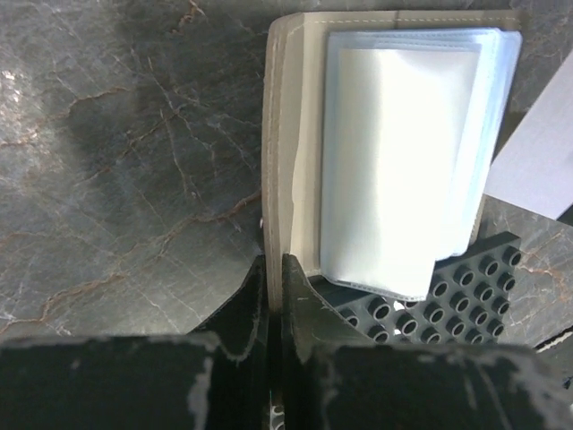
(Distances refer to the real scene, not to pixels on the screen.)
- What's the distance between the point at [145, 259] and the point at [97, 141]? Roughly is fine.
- 4 cm.
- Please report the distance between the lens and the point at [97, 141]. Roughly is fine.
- 12 cm.
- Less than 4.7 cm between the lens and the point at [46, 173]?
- Nope.
